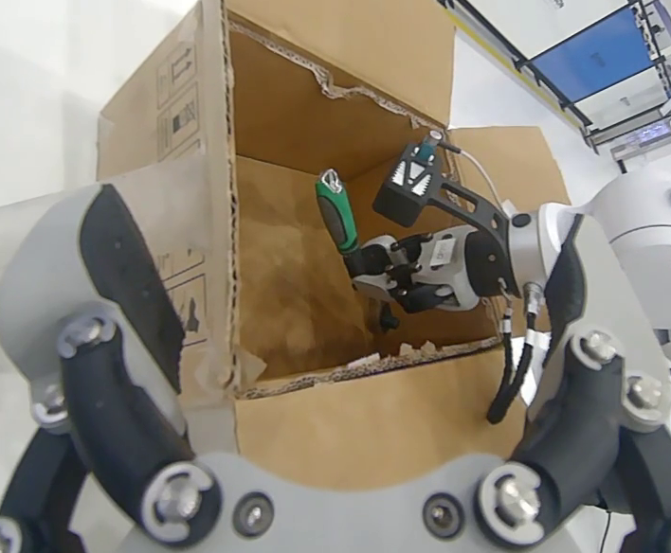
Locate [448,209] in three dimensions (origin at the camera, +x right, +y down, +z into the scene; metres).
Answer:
(0.081, -0.048, 0.320)

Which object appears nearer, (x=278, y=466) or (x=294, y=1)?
(x=278, y=466)

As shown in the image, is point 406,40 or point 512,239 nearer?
point 512,239

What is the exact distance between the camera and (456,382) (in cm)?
35.0

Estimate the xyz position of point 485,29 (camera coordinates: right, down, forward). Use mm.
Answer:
(1201, -1955, 3301)

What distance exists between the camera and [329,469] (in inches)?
9.79

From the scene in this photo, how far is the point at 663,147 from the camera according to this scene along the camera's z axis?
6083 millimetres

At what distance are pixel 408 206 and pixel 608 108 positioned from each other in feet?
19.915

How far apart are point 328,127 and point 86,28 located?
0.233m

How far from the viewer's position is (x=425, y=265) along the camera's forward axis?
0.385 m

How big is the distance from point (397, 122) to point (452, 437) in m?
0.285

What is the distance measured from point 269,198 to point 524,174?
0.307 metres

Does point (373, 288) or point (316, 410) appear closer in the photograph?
point (316, 410)

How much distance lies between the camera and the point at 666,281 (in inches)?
10.83

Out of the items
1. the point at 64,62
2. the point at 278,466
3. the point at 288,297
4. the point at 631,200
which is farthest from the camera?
the point at 288,297

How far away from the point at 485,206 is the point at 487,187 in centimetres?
18.1

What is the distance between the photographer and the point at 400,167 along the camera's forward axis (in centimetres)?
31.7

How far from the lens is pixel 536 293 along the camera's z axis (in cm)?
33.1

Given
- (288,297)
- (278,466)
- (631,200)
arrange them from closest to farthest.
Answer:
(278,466) → (631,200) → (288,297)

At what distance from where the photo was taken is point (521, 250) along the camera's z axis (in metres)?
0.327

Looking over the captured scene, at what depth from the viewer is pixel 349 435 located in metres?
0.262

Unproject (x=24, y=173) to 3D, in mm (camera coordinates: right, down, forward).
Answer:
(-222, -72, 313)

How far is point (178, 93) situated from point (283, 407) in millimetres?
190
